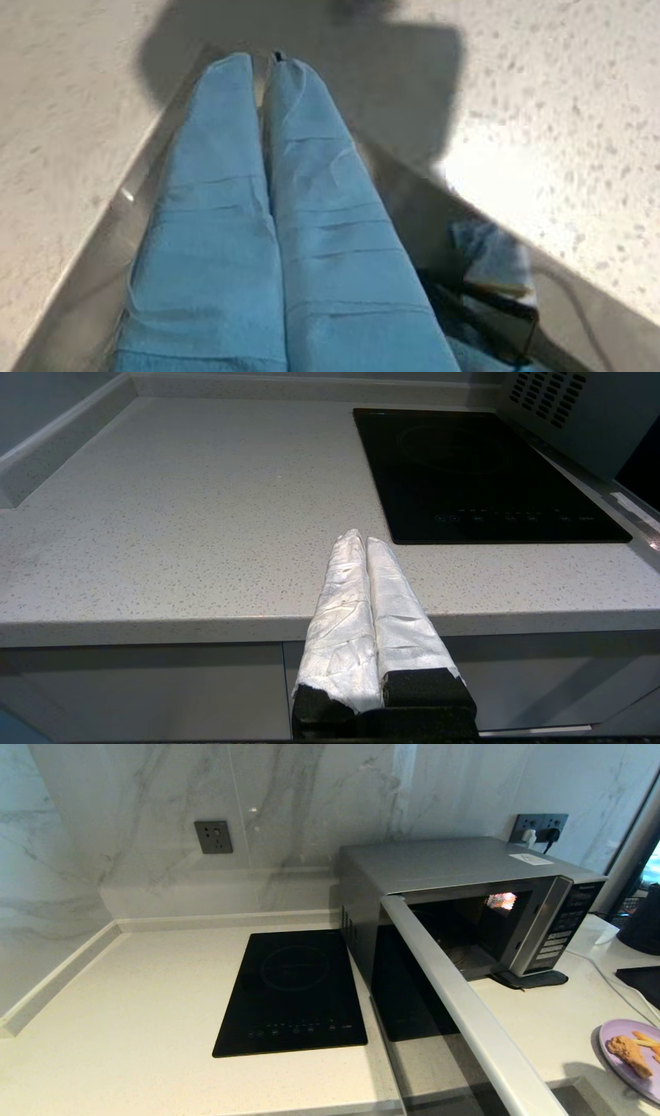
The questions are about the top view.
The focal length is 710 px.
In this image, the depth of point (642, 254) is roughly 32.8 cm.
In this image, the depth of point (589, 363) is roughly 33.9 cm.
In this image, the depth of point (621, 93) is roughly 32.1 cm.
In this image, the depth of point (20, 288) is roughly 34.3 cm.
